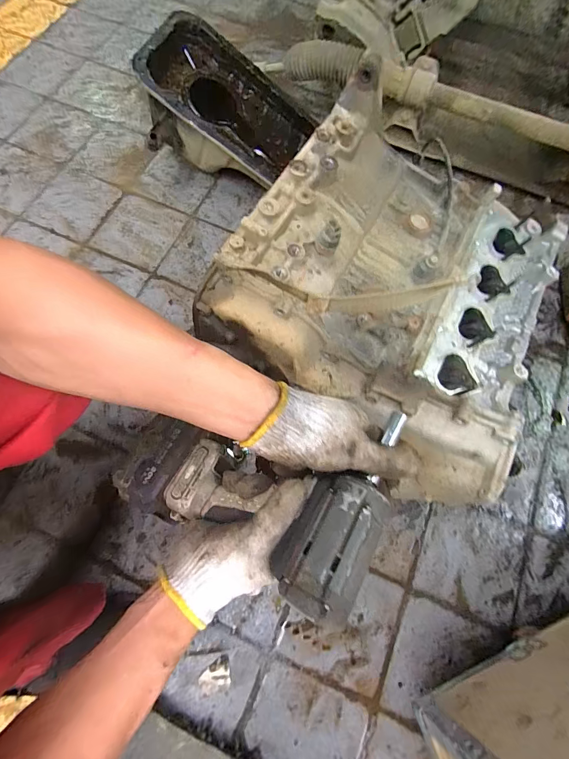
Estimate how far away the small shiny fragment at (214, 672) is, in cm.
48.8
